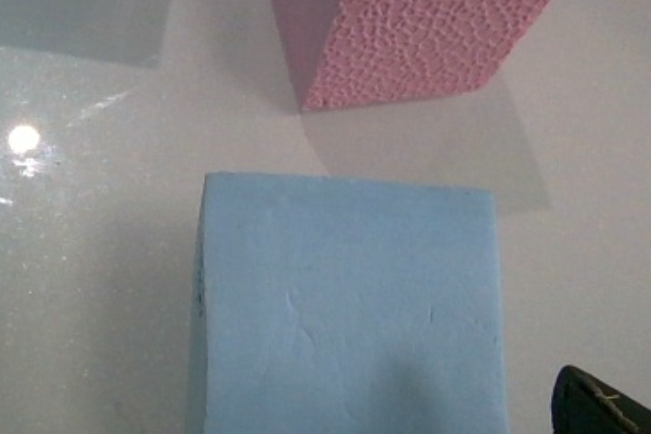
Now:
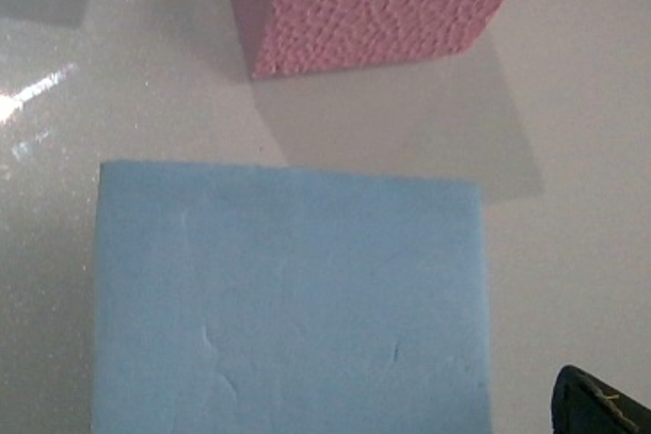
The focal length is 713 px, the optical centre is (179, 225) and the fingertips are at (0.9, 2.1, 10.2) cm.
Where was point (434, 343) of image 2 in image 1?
[460, 308]
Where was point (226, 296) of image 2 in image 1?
[303, 272]
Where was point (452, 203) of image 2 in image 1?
[472, 206]
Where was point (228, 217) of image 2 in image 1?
[303, 215]
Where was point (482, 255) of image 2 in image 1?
[495, 244]
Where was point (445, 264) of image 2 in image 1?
[467, 251]
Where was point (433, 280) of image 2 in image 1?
[458, 262]
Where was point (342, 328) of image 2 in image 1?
[390, 296]
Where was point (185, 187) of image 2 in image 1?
[270, 192]
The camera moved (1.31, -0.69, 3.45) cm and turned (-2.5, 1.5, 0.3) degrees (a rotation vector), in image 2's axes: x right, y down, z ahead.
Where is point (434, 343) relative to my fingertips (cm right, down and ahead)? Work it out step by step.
In image 1: (460, 308)
Lens distortion: small
Corrected for the turn = (460, 308) rotated by (2.5, -1.5, -0.3) degrees = (438, 275)
Shift in y = 275 - 343 = -68 px
Pixels from centre = 275 - 225 = 50 px
Depth = (focal length × move down - pixels from centre × move ahead) / shift = (713 × (-0.69) - 50 × 3.45) / (-68) = (-491.97 - 172.5) / (-68) = -664.47 / (-68) = 9.8 cm
Right of the camera = (x - centre x) × depth / focal length = (434 - 179) × 9.8 / 713 = 3.5 cm
Down from the camera = (y - centre y) × depth / focal length = (343 - 225) × 9.8 / 713 = 1.6 cm
From the fingertips = (right, down, depth) - fingertips = (3.5, 1.6, 9.8) - (0.9, 2.1, 10.2) = (2.6, -0.5, -0.4) cm
Between the fingers? maybe
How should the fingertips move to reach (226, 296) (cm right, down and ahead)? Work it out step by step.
In image 1: (303, 272)
Lens distortion: small
Corrected for the turn = (303, 272) rotated by (2.5, -1.5, -0.3) degrees = (284, 240)
Shift in x = 284 - 226 = 58 px
Pixels from centre = 284 - 179 = 105 px
Depth = (focal length × move right - pixels from centre × move ahead) / shift = (713 × 1.31 - 105 × 3.45) / 58 = (934.03 - 362.25) / 58 = 571.78 / 58 = 9.9 cm
Right of the camera = (x - centre x) × depth / focal length = (226 - 179) × 9.9 / 713 = 0.7 cm
Down from the camera = (y - centre y) × depth / focal length = (296 - 225) × 9.9 / 713 = 1.0 cm
From the fingertips = (right, down, depth) - fingertips = (0.7, 1.0, 9.9) - (0.9, 2.1, 10.2) = (-0.2, -1.1, -0.3) cm
Between the fingers? maybe
